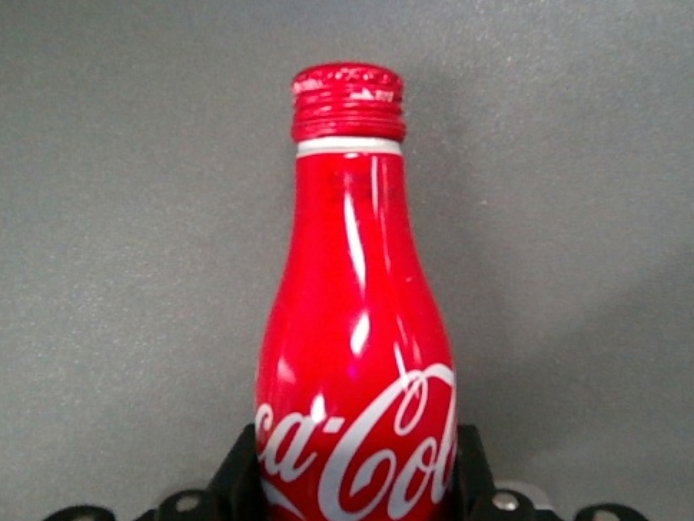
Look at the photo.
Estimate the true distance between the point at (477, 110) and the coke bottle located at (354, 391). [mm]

95

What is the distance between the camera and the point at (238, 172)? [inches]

6.8

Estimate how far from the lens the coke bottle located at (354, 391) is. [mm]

110

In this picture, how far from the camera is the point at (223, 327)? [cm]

17.5

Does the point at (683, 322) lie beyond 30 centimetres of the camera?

No

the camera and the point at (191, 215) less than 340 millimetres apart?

Yes

